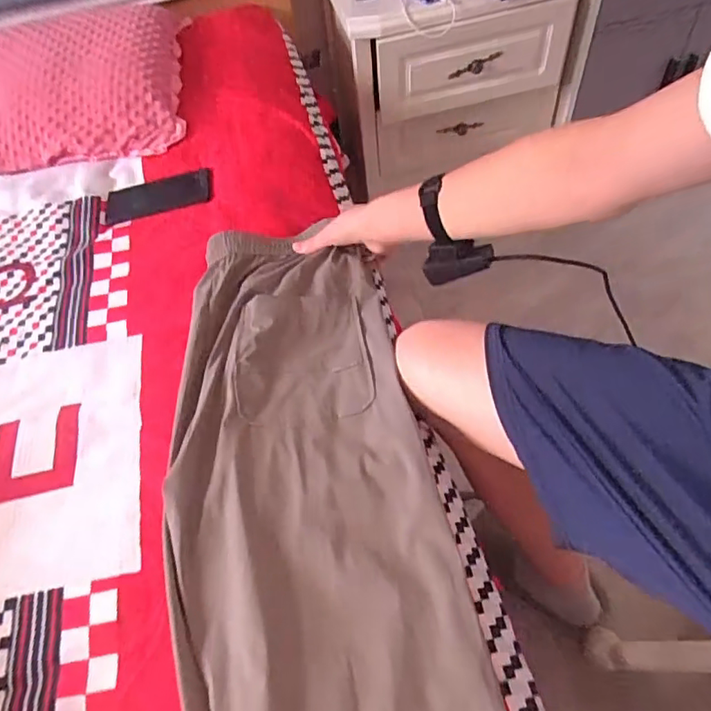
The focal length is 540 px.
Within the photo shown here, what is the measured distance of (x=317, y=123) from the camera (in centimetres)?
91.8

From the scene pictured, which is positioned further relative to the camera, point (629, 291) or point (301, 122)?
point (629, 291)

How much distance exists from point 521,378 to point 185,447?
0.331 metres

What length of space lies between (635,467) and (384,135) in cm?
99.6

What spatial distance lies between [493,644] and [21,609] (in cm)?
42.9

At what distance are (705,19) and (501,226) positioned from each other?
1010 mm

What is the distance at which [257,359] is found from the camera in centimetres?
59.7

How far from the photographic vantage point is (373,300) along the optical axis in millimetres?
668

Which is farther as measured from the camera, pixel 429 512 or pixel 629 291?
pixel 629 291

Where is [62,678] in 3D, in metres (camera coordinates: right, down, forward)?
(-0.250, 0.273, 0.468)

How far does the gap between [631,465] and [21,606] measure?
0.555 meters

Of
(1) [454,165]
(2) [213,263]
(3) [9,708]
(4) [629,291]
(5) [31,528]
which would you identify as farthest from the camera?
(1) [454,165]

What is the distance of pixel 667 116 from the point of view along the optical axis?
0.351 m

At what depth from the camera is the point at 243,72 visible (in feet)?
3.048

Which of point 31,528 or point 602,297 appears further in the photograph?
point 602,297

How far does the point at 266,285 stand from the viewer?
66.6 centimetres

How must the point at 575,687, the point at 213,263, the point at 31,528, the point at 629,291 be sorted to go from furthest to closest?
the point at 629,291 → the point at 575,687 → the point at 213,263 → the point at 31,528

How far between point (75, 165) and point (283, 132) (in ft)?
1.147

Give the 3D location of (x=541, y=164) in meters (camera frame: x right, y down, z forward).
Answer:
(0.154, -0.161, 0.452)

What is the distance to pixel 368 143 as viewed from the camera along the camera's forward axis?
1246mm

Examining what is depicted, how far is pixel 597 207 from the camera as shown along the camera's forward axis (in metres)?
0.428

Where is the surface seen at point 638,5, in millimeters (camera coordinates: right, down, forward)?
(544, -678, 1041)

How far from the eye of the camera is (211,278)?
67.8cm
